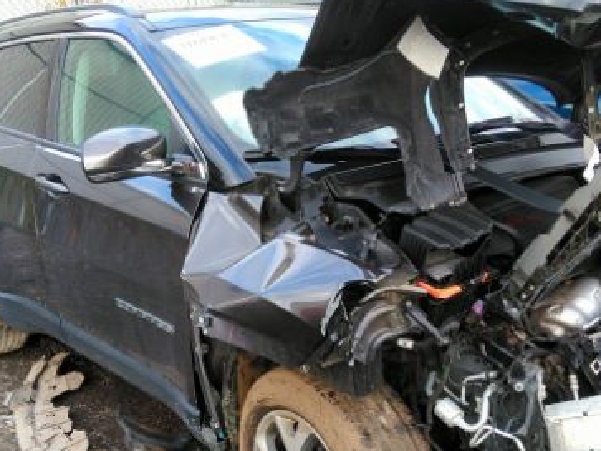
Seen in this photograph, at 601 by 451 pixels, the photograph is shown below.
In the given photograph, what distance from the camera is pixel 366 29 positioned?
2.21m

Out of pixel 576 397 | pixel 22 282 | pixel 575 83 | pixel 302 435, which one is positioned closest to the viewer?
pixel 576 397

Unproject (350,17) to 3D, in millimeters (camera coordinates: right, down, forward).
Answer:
(133, -548, 2160)

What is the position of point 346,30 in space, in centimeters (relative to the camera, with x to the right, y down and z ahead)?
(13, -52, 220)

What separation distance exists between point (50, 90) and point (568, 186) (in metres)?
2.21

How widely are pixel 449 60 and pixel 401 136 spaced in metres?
0.26

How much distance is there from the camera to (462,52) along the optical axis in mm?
2350

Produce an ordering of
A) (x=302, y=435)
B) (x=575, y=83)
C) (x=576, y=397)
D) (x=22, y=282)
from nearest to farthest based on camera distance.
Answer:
(x=576, y=397) < (x=302, y=435) < (x=575, y=83) < (x=22, y=282)

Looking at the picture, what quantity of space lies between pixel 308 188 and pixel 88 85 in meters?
1.35

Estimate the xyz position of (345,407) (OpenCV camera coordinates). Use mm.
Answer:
(122, 496, 2156)

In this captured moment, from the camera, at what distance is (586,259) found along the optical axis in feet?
7.34

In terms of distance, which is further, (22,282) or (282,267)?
(22,282)

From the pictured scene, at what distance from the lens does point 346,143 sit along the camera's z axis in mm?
2812

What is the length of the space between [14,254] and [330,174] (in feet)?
6.02

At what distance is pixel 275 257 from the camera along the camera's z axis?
2.19 meters

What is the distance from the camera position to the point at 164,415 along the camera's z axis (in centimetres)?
367

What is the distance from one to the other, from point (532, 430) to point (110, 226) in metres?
1.74

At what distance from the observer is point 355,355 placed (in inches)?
78.8

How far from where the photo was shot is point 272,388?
235 centimetres

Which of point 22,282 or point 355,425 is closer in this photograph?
point 355,425

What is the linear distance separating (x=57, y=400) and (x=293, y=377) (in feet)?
6.83

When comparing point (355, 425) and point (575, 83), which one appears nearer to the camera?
point (355, 425)

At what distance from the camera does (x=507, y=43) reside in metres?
2.48
